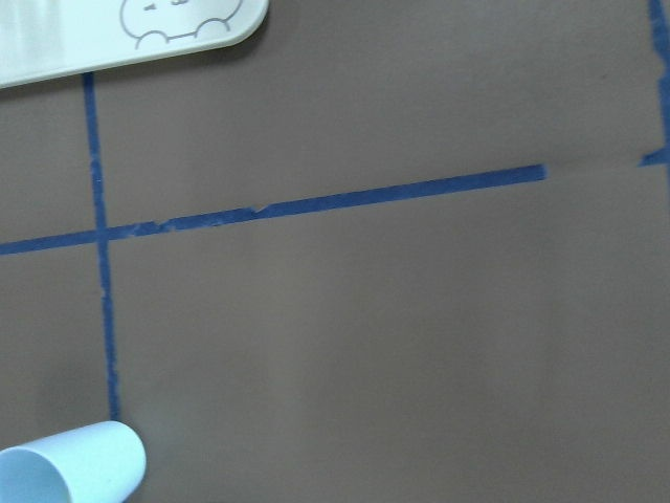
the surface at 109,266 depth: 37.4 centimeters.
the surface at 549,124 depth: 30.1 centimeters.
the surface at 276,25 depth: 34.5 centimeters.
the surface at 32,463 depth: 32.4 centimeters.
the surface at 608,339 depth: 29.2 centimeters.
